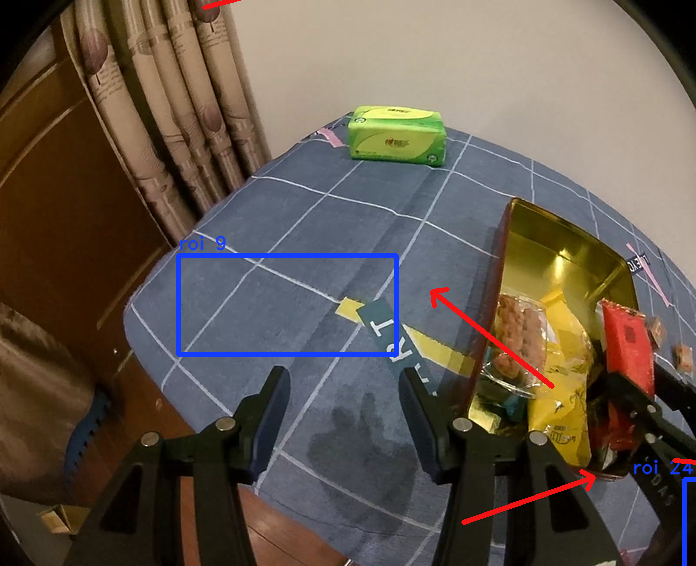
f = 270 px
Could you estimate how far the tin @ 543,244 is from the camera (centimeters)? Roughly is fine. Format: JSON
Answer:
{"value_cm": 24}
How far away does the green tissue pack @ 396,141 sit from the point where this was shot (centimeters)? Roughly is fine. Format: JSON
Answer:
{"value_cm": 31}
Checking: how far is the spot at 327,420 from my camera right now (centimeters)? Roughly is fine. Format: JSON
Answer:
{"value_cm": 17}
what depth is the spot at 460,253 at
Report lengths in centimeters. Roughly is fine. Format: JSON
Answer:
{"value_cm": 24}
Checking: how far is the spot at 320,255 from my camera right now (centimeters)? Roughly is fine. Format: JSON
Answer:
{"value_cm": 26}
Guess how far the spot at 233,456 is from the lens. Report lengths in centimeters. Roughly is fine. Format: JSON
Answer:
{"value_cm": 6}
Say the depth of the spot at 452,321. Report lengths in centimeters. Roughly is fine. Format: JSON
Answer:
{"value_cm": 21}
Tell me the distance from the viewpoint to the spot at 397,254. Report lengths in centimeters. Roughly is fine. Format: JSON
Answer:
{"value_cm": 25}
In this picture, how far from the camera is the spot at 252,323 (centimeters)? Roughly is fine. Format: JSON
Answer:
{"value_cm": 22}
